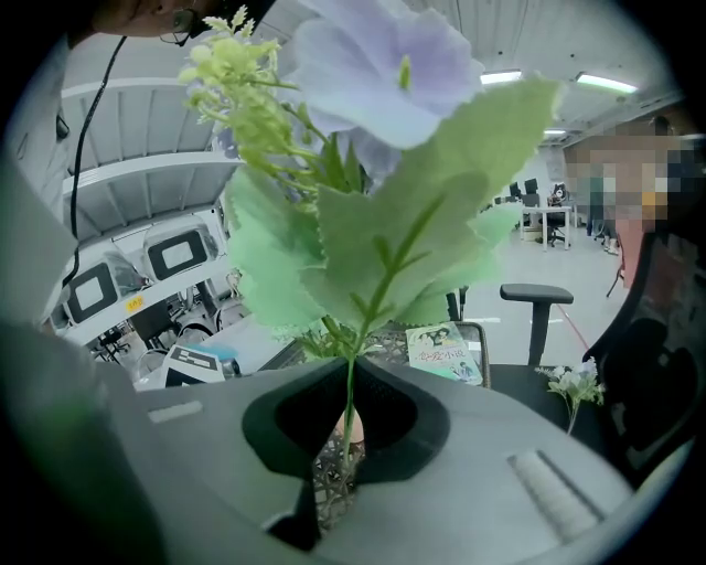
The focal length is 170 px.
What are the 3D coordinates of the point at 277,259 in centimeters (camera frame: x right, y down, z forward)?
(-4.2, -1.0, 8.8)

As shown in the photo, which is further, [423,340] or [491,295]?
[491,295]

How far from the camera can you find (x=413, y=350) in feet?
1.339

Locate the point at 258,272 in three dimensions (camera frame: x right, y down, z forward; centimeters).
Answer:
(-5.5, -0.3, 9.0)

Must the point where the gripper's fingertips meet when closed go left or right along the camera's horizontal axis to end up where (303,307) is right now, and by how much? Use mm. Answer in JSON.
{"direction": "left", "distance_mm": 22}

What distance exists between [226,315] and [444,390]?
1.381 m

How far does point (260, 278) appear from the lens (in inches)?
3.58

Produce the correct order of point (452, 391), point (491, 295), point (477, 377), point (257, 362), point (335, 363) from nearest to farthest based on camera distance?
1. point (452, 391)
2. point (335, 363)
3. point (477, 377)
4. point (257, 362)
5. point (491, 295)

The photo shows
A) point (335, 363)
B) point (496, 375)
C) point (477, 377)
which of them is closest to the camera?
point (335, 363)

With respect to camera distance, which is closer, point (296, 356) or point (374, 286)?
point (374, 286)

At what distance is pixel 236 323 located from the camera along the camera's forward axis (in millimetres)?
1001

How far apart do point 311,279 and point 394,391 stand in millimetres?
66

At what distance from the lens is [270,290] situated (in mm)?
93

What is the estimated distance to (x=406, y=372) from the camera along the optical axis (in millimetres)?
78

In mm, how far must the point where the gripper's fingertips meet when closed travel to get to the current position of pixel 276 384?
52

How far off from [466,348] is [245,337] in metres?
0.985

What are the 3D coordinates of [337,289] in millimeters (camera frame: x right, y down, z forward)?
(-8, 6, 83)

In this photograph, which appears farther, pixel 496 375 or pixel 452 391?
pixel 496 375

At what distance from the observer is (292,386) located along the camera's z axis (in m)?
0.063

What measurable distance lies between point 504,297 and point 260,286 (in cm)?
57.5

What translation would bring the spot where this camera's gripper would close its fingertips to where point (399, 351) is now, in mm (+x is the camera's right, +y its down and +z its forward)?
(139, 157, 335)

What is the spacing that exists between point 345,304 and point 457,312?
956mm

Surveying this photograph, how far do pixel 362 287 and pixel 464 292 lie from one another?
0.763 metres

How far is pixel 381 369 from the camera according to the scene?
82 millimetres

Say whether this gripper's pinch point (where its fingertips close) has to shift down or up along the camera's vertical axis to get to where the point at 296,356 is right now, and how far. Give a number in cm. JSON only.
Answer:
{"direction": "down", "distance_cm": 22.5}

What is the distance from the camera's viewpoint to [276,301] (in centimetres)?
9.4

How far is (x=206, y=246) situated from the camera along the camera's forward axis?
59.3 cm
